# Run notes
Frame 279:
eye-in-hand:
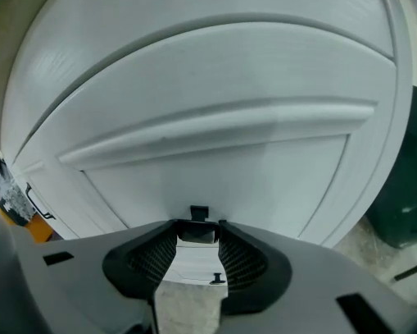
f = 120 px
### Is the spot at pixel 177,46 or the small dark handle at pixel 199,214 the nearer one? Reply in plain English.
The spot at pixel 177,46 is closest.

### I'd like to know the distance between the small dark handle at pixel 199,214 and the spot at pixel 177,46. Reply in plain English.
It's about 11.3cm.

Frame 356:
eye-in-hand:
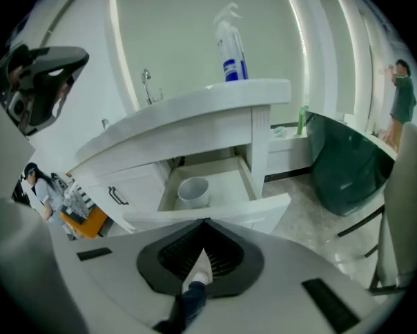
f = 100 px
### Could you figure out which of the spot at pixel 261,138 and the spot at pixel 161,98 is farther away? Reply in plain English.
The spot at pixel 161,98 is deeper.

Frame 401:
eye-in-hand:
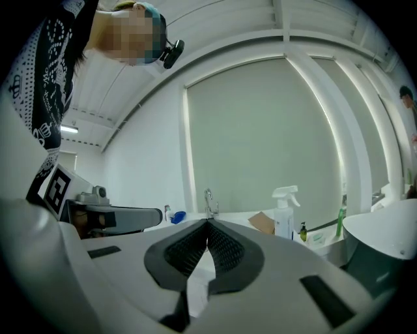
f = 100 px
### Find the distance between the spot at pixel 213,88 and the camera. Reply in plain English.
It's roughly 106.5cm from the lens.

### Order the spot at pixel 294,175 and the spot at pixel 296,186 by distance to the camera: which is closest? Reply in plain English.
The spot at pixel 296,186 is closer.

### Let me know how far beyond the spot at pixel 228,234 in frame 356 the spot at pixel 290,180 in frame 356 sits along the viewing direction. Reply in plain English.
85.0cm.

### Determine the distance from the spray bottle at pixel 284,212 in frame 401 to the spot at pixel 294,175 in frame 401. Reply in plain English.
roughly 70.4cm

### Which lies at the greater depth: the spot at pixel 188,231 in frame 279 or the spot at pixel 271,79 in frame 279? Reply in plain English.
The spot at pixel 188,231 in frame 279, by depth.

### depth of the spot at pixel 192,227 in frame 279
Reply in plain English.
Approximately 9.8cm.

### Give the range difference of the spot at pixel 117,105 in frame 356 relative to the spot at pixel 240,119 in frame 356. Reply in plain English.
32.6cm farther.

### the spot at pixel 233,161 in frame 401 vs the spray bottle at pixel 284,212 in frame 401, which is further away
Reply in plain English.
My answer is the spot at pixel 233,161 in frame 401.

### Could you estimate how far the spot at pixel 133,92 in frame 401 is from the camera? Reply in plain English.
Somewhere near 127.2cm.

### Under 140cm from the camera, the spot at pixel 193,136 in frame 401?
Yes.

